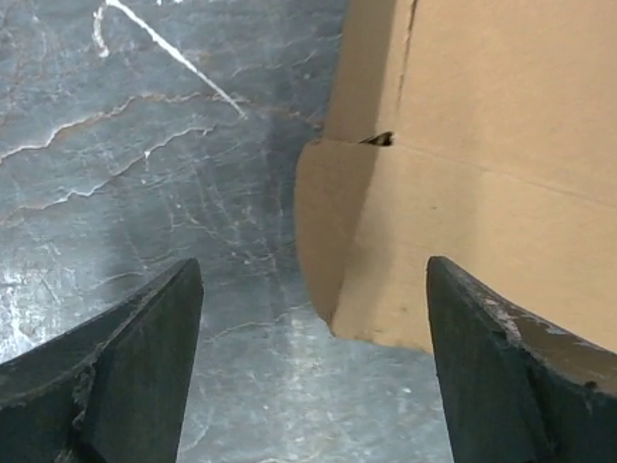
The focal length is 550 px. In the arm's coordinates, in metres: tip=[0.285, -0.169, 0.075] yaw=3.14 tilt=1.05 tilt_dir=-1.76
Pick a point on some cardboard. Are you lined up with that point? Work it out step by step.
Cardboard: at (551, 44)
Spot straight below the gripper: (258, 277)
Gap right in the picture ≈ 0.082 m
Gap up in the picture ≈ 0.074 m
Picture right, in the arm's axes = (cos(yaw), sin(yaw)) = (cos(3.14), sin(3.14)) = (-1.000, 0.002)
Picture up, in the arm's axes = (-sin(yaw), cos(yaw)) = (-0.002, -1.000)
Move = gap right · picture right + gap up · picture up = 0.082 · (-1.000, 0.002) + 0.074 · (-0.002, -1.000) = (-0.082, -0.074) m
New position = tip + move = (0.285, -0.169) + (-0.082, -0.074) = (0.203, -0.243) m
Length of the move = √((-0.082)² + (-0.074)²) = 0.110 m
Lined up (within 0.02 m)? 0.110 ≥ 0.02, so no
